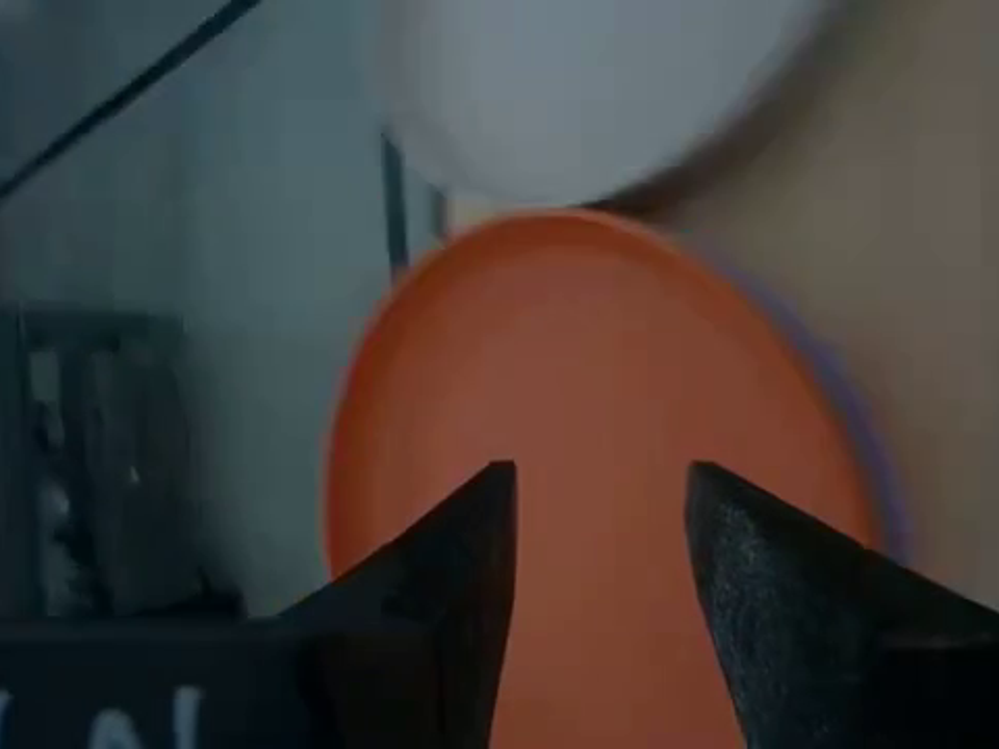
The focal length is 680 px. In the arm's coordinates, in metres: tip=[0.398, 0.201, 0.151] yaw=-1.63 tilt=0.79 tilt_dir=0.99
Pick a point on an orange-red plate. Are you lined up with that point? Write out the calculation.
Orange-red plate: at (590, 396)
Spot straight below the gripper: (814, 457)
Gap right in the picture ≈ -0.070 m
Gap up in the picture ≈ 0.016 m
Picture right, in the arm's axes = (cos(yaw), sin(yaw)) = (cos(-1.63), sin(-1.63)) = (-0.059, -0.998)
Picture up, in the arm's axes = (-sin(yaw), cos(yaw)) = (0.998, -0.059)
Move = gap right × picture right + gap up × picture up = -0.070 × (-0.059, -0.998) + 0.016 × (0.998, -0.059) = (0.020, 0.069) m
Goal = tip + move = (0.398, 0.201) + (0.020, 0.069) = (0.418, 0.270) m
Length of the move = √(0.020² + 0.069²) = 0.072 m
Lined up (within 0.02 m)? 0.072 ≥ 0.02, so no
